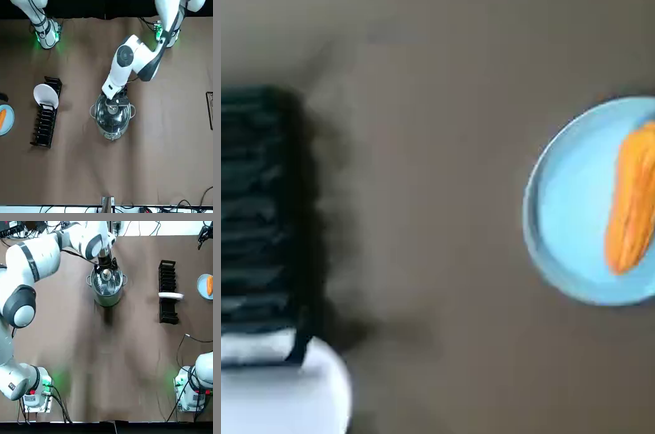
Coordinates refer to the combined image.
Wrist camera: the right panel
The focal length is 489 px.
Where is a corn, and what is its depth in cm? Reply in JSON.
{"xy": [640, 195], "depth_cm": 41.2}
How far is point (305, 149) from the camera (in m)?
0.43
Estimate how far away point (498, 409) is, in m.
0.52
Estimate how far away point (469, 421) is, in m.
0.53
